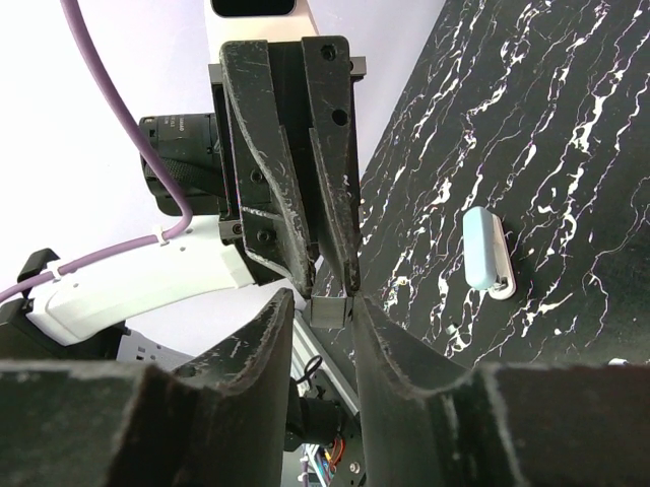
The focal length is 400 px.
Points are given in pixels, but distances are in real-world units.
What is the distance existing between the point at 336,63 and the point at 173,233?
206mm

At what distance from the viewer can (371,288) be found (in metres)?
0.639

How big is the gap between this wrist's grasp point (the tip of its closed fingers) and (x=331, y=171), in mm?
52

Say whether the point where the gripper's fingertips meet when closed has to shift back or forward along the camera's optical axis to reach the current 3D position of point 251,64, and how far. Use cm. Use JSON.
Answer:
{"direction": "forward", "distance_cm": 2.9}

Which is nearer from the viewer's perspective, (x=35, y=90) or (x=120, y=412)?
(x=120, y=412)

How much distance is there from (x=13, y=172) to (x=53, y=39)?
0.679 feet

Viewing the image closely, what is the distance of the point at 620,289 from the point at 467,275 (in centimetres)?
13.2

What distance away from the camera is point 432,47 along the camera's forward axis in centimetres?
71.6

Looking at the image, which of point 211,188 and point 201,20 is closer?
point 211,188

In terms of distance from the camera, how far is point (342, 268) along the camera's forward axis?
147 mm

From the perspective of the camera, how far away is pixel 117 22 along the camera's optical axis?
1.924 feet

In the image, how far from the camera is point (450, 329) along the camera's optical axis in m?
0.481

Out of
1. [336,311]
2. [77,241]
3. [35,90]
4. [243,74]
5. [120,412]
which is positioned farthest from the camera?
[77,241]

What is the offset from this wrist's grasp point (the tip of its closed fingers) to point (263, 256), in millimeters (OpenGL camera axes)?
(-28, 15, -35)

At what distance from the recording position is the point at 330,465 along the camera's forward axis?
57.2 centimetres

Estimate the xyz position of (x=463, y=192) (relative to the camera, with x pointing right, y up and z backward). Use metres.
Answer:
(0.181, 0.075, -0.535)

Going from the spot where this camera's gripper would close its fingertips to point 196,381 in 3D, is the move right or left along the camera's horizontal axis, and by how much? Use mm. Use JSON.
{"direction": "left", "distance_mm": 20}

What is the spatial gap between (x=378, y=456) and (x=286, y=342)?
47mm

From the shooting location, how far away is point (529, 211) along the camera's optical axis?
44.1 centimetres

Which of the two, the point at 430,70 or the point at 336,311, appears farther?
the point at 430,70

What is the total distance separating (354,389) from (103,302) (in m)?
0.392

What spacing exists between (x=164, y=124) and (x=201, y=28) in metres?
0.468

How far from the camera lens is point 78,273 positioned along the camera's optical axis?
0.327m

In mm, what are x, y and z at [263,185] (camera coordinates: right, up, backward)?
(-32, 30, -194)

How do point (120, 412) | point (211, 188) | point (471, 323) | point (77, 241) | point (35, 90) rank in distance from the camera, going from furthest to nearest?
point (77, 241) > point (35, 90) > point (471, 323) > point (211, 188) > point (120, 412)

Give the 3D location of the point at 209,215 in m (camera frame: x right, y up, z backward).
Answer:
(-0.091, 0.025, -0.305)

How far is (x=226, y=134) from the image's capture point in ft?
0.666
